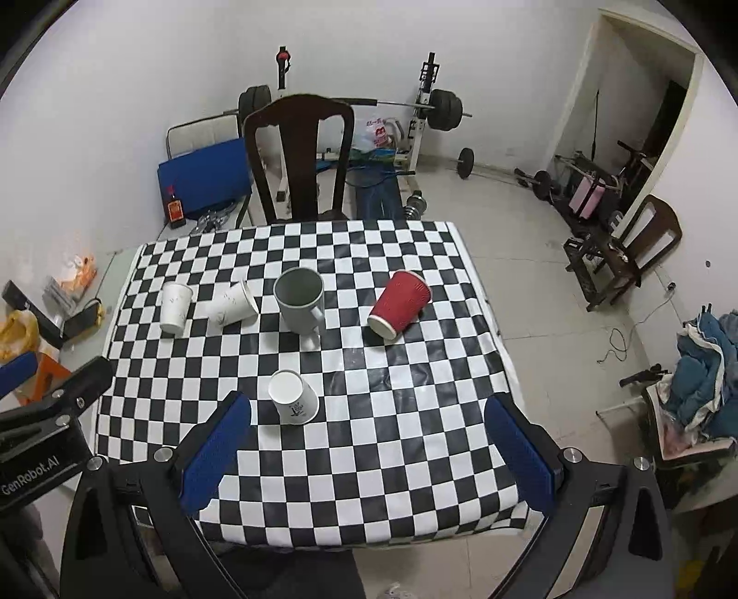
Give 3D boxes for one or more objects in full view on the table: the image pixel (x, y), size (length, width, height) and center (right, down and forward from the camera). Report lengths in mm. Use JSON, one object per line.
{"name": "white paper cup", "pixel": [296, 402], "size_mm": [69, 67, 90], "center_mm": [-115, 156, 409]}
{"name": "white paper cup", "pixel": [176, 298], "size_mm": [88, 63, 70], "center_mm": [-394, 18, 490]}
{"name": "white paper cup", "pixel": [238, 303], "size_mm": [97, 53, 70], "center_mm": [-261, 18, 503]}
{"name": "red paper cup", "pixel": [406, 293], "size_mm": [118, 76, 82], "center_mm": [51, 21, 526]}
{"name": "gray mug", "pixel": [298, 292], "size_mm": [102, 84, 100], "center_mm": [-123, 12, 503]}

